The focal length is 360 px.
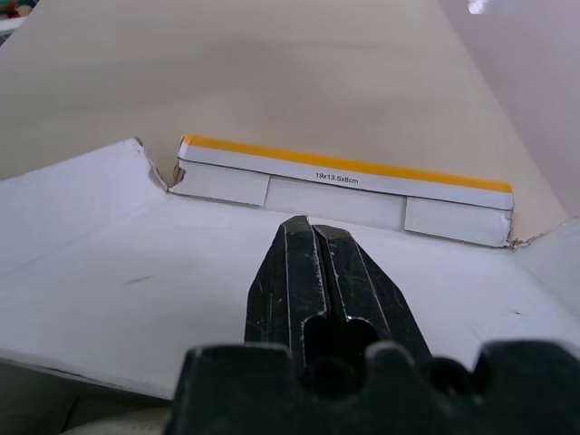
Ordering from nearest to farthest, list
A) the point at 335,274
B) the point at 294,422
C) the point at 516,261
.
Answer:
the point at 294,422 → the point at 335,274 → the point at 516,261

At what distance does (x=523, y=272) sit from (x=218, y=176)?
5.40 inches

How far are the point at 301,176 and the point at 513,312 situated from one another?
9.9 cm

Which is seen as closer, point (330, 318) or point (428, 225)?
point (330, 318)

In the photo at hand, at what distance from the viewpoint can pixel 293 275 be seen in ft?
0.225

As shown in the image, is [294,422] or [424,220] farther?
[424,220]

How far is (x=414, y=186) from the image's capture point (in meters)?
0.162

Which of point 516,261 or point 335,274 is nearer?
point 335,274

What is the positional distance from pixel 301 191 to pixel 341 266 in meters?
0.099

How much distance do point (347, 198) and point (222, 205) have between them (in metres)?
0.060

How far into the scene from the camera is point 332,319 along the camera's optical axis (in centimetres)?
6.4

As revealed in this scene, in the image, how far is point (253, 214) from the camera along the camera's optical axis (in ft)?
0.547

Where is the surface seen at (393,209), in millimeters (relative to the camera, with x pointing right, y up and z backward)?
(50, 3, -165)

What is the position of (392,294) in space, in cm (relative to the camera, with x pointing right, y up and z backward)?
(2.1, -1.5, -6.9)

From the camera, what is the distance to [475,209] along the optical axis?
6.22 inches

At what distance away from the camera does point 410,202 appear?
164 mm

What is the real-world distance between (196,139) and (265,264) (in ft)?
0.367

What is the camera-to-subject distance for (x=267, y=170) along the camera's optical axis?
0.170 m

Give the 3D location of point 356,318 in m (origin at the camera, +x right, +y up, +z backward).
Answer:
(0.012, -0.018, -0.062)

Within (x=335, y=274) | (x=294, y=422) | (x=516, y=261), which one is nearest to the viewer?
(x=294, y=422)

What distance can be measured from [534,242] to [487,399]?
11.9 cm

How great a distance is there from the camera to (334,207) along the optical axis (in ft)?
0.551

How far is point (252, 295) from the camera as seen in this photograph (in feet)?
0.238
